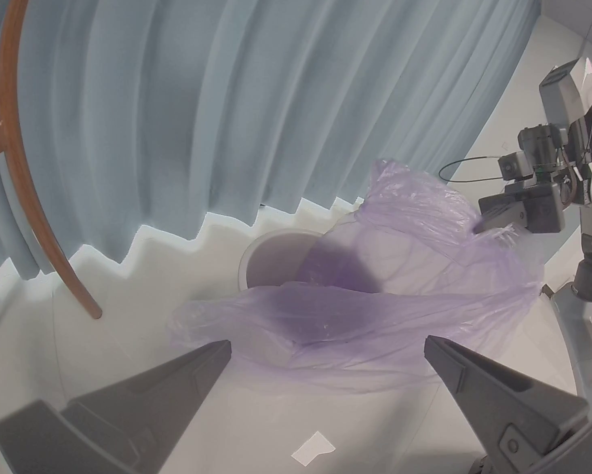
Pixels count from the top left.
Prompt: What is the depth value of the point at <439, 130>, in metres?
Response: Roughly 1.051 metres.

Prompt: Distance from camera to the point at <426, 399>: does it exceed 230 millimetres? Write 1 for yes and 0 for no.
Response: 1

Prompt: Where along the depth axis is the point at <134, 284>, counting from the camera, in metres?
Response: Estimated at 0.422 metres.

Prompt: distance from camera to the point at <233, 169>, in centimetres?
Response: Around 55.2 centimetres.

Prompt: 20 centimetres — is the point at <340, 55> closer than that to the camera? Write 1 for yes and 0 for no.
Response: 0

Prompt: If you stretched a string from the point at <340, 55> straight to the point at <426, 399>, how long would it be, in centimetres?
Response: Just about 94.7 centimetres.

